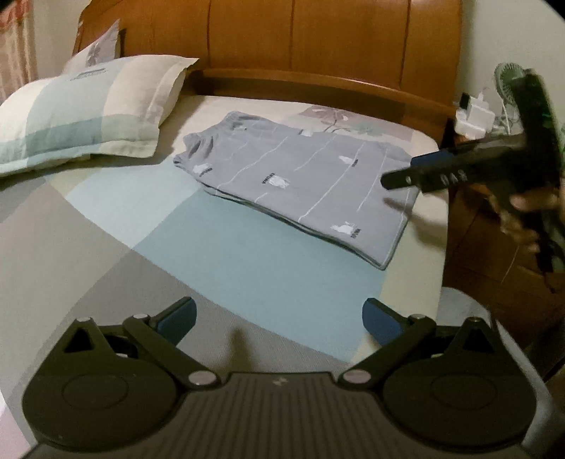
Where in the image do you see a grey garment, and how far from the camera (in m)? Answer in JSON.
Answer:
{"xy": [304, 177], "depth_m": 0.289}

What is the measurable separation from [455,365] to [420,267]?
0.546 feet

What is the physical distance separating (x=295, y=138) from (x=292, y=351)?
0.986ft

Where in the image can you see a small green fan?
[505, 85]

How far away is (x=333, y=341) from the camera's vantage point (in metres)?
0.154

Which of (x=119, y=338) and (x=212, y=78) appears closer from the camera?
(x=119, y=338)

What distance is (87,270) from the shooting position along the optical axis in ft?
0.658

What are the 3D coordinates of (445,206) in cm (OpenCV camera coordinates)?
(21.5, -4.2, 29.5)

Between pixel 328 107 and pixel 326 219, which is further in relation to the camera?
pixel 328 107

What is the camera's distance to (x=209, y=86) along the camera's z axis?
0.659m

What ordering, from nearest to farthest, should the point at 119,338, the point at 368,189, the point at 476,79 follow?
the point at 119,338 → the point at 368,189 → the point at 476,79

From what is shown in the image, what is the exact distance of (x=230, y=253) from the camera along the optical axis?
20.8cm

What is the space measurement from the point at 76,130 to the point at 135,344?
487 millimetres

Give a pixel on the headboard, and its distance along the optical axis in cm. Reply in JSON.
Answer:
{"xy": [318, 39], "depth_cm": 46.7}

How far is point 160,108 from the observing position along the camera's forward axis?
0.374 meters

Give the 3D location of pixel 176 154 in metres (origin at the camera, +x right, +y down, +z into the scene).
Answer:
(-0.154, -0.125, 0.357)

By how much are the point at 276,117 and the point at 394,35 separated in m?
0.321

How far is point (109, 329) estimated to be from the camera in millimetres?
80

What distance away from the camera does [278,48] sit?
1.701 ft

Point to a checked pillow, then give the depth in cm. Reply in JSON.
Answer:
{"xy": [85, 109], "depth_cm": 33.8}

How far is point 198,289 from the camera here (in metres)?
0.184
